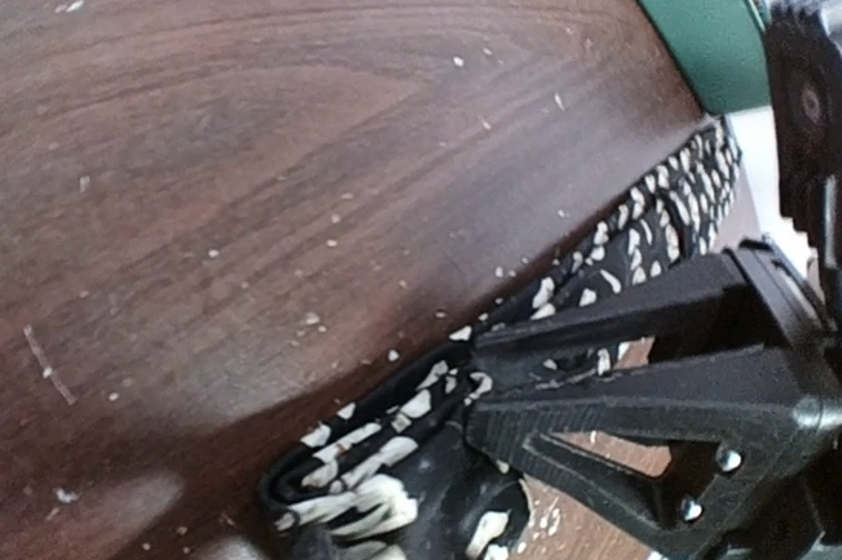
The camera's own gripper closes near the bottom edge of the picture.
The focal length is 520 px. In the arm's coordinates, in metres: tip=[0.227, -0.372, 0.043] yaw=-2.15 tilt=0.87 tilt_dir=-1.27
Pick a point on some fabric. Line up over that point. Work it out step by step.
Fabric: pixel (411, 503)
Spot straight below the gripper: (371, 535)
Offset right in the image ~ 0.008 m
Offset up in the image ~ 0.005 m
Image right, in the arm's axes = (cos(yaw), sin(yaw)) = (cos(-2.15), sin(-2.15)) = (-0.547, -0.837)
Image up, in the arm's axes = (-sin(yaw), cos(yaw)) = (0.837, -0.547)
Move = offset right * image right + offset up * image up = 0.008 * (-0.547, -0.837) + 0.005 * (0.837, -0.547) = (0.000, -0.009) m
Goal = tip + move = (0.227, -0.372) + (0.000, -0.009) = (0.227, -0.381) m
Distance to move = sqrt(0.000**2 + (-0.009)**2) = 0.009 m
Lined up already (within 0.02 m)? 0.009 < 0.02, so yes
